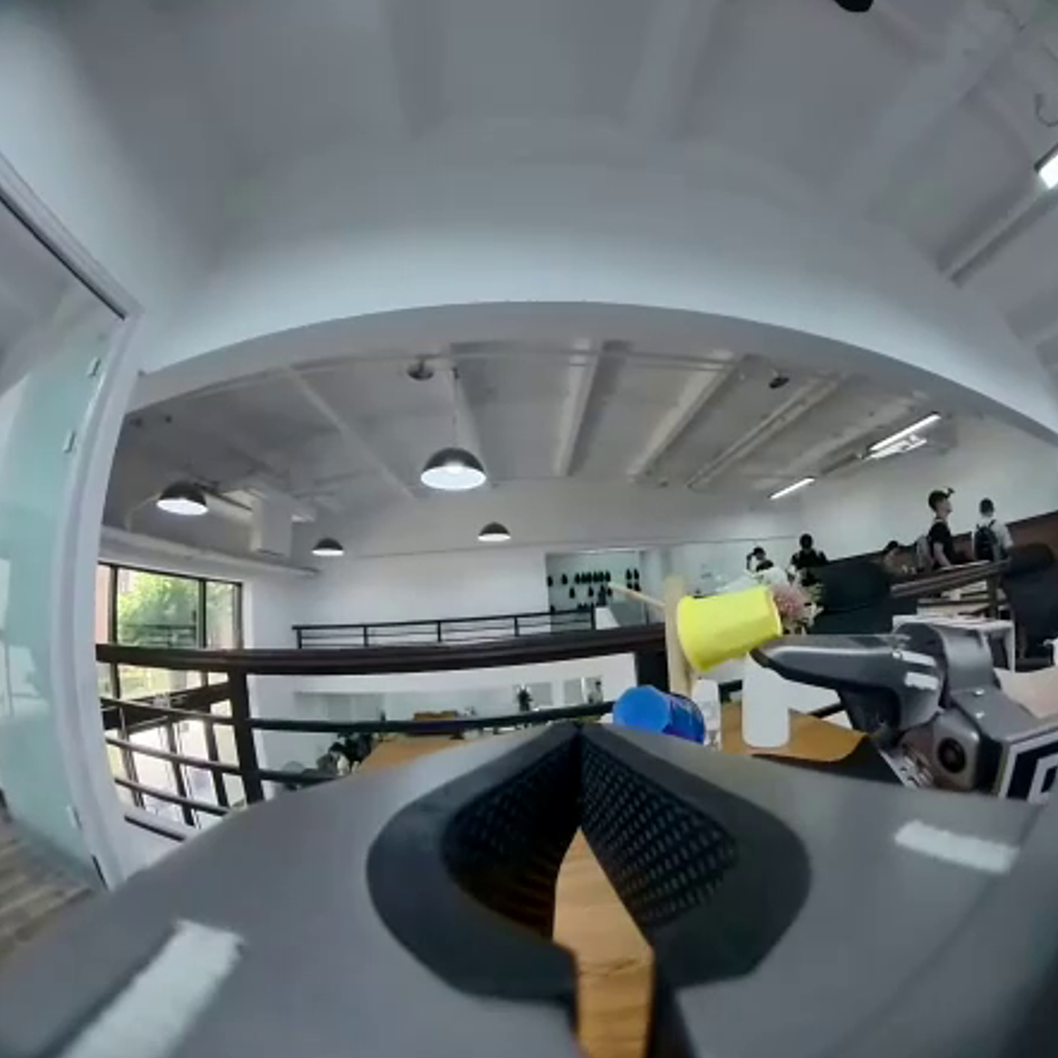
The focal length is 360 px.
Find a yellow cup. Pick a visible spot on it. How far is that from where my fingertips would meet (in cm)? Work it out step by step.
Where the fingertips would meet: pixel (598, 715), depth ≈ 11.0 cm
Yellow cup: pixel (721, 628), depth ≈ 28.8 cm
Forward = object depth - fingertip depth = 28.8 - 11.0 = 17.8 cm
Right of the fingertips ≈ 11.7 cm
Down from the fingertips ≈ 1.3 cm
Straight-line distance = sqrt(forward^2 + right^2 + down^2) = sqrt(17.8^2 + 11.7^2 + 1.3^2) = 21.3 cm
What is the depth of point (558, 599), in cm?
703.2
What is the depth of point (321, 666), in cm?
91.8
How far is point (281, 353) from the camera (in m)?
1.110
